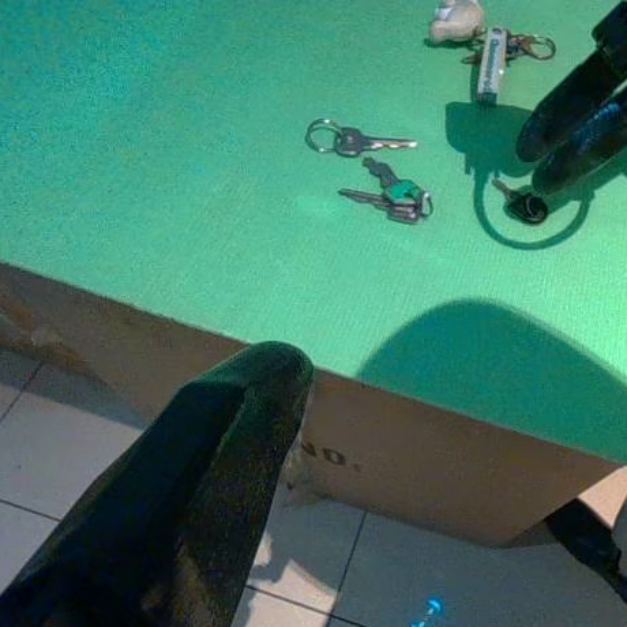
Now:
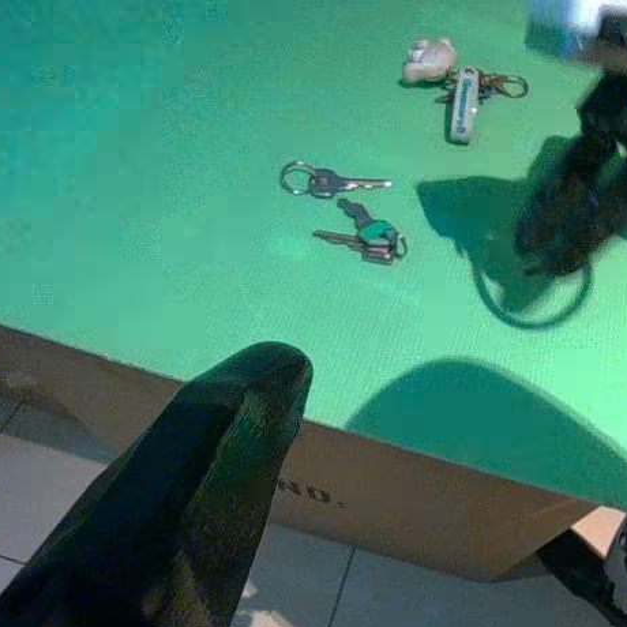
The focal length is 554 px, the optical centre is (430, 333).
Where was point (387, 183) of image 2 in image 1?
[413, 143]
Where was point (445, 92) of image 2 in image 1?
[471, 52]
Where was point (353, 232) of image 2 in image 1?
[379, 191]
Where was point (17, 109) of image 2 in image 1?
[44, 61]
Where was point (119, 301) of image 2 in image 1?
[148, 253]
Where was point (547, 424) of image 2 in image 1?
[568, 384]
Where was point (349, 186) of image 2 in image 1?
[375, 145]
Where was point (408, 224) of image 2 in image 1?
[434, 184]
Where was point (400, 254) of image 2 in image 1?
[425, 213]
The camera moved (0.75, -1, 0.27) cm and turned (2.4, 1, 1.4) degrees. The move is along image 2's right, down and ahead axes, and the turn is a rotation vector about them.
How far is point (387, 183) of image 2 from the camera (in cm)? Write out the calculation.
Match in image 1: (413, 143)
Lens distortion: small
With the camera's turn undone = (413, 143) rotated by (-2.4, -1, -1.4) degrees = (399, 169)
Shift in y = 169 − 183 = -14 px
Pixels from centre = 169 − 333 = -164 px
Depth = (focal length × move down − pixels from centre × move ahead) ÷ shift = (554 × (-1) − (-164) × 0.27) ÷ (-14) = (-554 − (-44.28)) ÷ (-14) = -509.72 ÷ (-14) = 36.4 cm
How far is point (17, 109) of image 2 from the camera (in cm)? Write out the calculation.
Match in image 1: (44, 61)
Lens distortion: too large to triangulate
Estimated depth ≈ 34.5 cm
